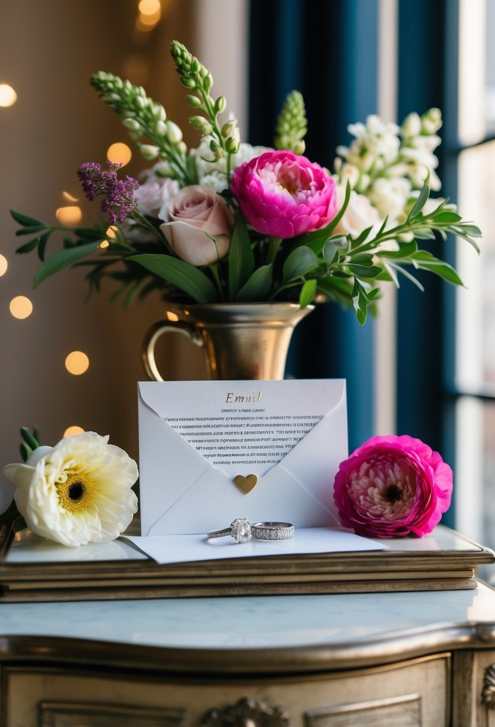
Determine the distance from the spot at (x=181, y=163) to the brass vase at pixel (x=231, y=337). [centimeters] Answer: 17.0 cm
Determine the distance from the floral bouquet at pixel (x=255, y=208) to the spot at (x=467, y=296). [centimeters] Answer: 42.7 cm
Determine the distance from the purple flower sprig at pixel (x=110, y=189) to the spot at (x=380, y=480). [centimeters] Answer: 29.6 cm
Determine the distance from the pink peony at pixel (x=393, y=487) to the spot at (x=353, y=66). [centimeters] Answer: 48.8 cm
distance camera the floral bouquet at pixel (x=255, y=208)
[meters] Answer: 0.832 m
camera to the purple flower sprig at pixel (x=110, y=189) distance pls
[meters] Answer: 0.826 m
